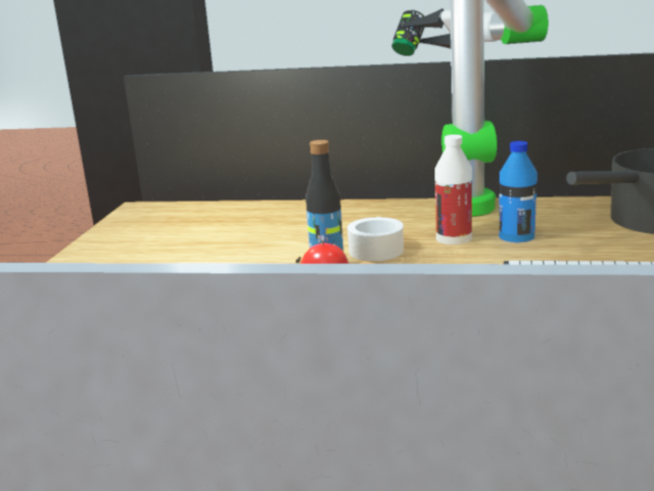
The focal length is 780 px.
| the spot at pixel (153, 120) range from camera | 190 centimeters |
| Euclidean the jar located at (407, 34)–the spot at pixel (421, 302) | 149 centimeters |
| the spot at pixel (104, 366)–the bottle located at (517, 196) distance | 93 centimeters |
